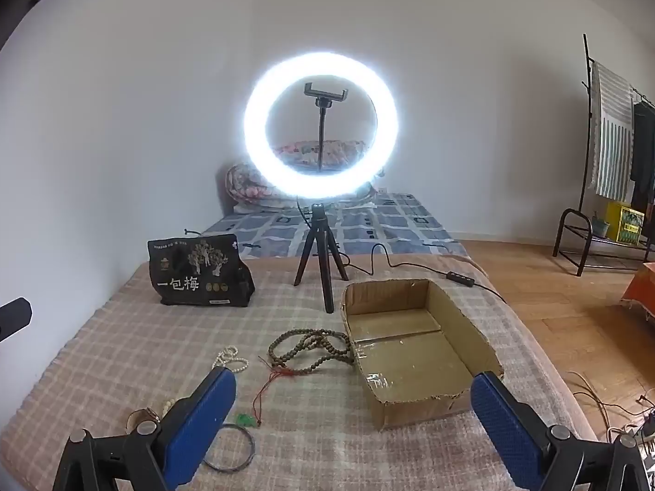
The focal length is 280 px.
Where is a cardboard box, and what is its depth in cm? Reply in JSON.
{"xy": [418, 351], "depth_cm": 42.5}
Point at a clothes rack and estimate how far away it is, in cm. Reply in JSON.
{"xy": [585, 254], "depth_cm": 132.6}
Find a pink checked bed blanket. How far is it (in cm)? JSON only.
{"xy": [331, 489], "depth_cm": 24.0}
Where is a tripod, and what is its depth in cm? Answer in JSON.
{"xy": [319, 233], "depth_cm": 53.6}
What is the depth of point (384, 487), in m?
0.241
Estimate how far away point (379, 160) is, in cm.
46.7
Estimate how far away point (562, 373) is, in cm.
75.4
